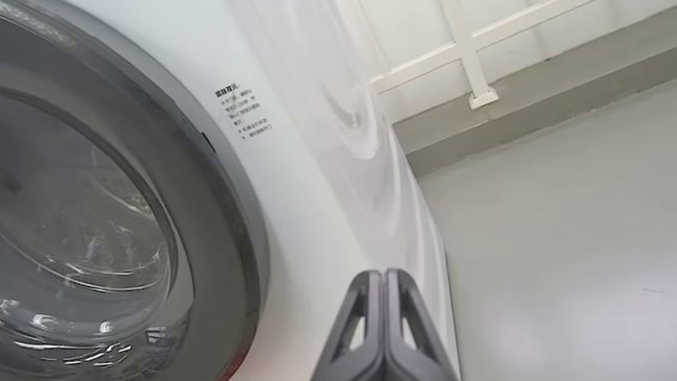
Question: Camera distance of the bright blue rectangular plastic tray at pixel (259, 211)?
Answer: Bright blue rectangular plastic tray not found

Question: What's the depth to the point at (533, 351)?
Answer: Around 64.3 centimeters

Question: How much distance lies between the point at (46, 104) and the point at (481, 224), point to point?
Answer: Around 76.8 centimeters

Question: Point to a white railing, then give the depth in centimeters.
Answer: (469, 42), 118.6 centimeters

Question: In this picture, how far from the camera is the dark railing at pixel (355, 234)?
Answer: Not in the image

